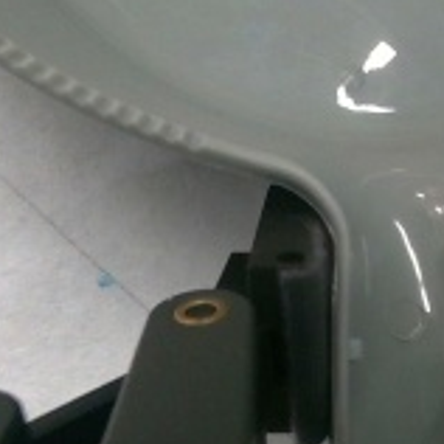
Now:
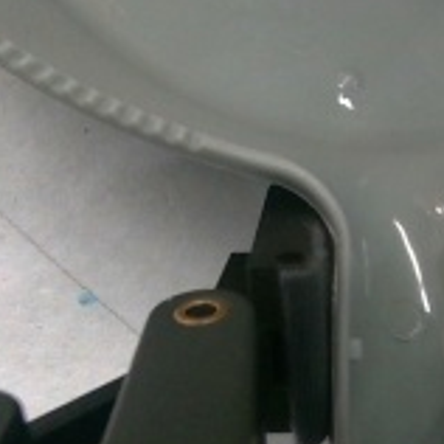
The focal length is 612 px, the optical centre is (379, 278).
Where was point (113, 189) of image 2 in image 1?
[132, 174]
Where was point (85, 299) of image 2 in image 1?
[104, 281]
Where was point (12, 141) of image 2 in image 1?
[34, 126]
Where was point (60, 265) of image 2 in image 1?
[80, 248]
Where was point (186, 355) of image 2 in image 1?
on the gripper
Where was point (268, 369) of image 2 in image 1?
on the gripper
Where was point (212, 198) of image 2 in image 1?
[228, 184]
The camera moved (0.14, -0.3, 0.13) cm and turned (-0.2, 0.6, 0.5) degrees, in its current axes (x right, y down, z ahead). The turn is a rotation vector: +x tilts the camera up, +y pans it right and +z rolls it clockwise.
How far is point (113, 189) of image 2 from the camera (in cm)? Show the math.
Same point in image 1: (132, 174)
Lens distortion: small
Without the rotation = (132, 174) rotated by (0.2, -0.6, -0.5) degrees = (123, 174)
Shift in y = 174 − 189 = -15 px
Pixels from centre = 174 − 278 = -104 px
Depth = (focal length × move down − pixels from centre × move ahead) ÷ shift = (612 × (-0.3) − (-104) × 0.13) ÷ (-15) = (-183.6 − (-13.52)) ÷ (-15) = -170.08 ÷ (-15) = 11.3 cm
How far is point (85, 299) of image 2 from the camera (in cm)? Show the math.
Same point in image 1: (104, 281)
Lens distortion: small
Without the rotation = (104, 281) rotated by (0.2, -0.6, -0.5) degrees = (96, 281)
Shift in y = 281 − 299 = -18 px
Pixels from centre = 281 − 278 = 3 px
Depth = (focal length × move down − pixels from centre × move ahead) ÷ shift = (612 × (-0.3) − 3 × 0.13) ÷ (-18) = (-183.6 − 0.39) ÷ (-18) = -183.99 ÷ (-18) = 10.2 cm
